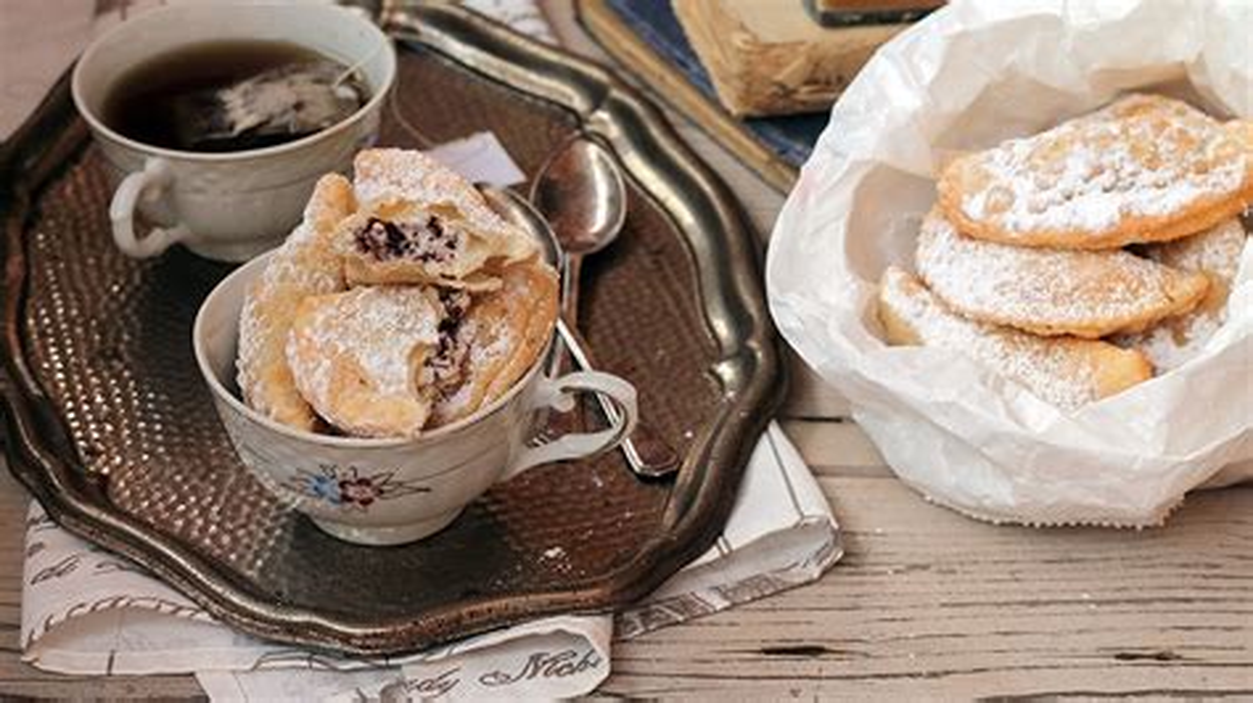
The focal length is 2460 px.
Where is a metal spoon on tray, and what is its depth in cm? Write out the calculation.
Pixel: (580, 236)
Opposite edges: (567, 141), (643, 474)
Size in the image = √((643 - 567)² + (474 - 141)²) = 342 px
True size ≈ 10.5 cm
Depth = focal length × true size / size in the image = 2460 × 10.5 / 342 = 75.5 cm
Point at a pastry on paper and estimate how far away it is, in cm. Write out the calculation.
Pixel: (1050, 284)
Opposite edges: (918, 265), (1198, 302)
Size in the image = √((1198 - 918)² + (302 - 265)²) = 282 px
True size ≈ 7.6 cm
Depth = focal length × true size / size in the image = 2460 × 7.6 / 282 = 66.3 cm
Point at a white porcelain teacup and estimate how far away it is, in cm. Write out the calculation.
Pixel: (395, 463)
Opposite edges: (226, 421), (611, 447)
Size in the image = √((611 - 226)² + (447 - 421)²) = 386 px
True size ≈ 9.7 cm
Depth = focal length × true size / size in the image = 2460 × 9.7 / 386 = 61.8 cm
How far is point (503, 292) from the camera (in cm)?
62.5
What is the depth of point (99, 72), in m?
0.722
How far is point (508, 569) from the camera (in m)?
0.638
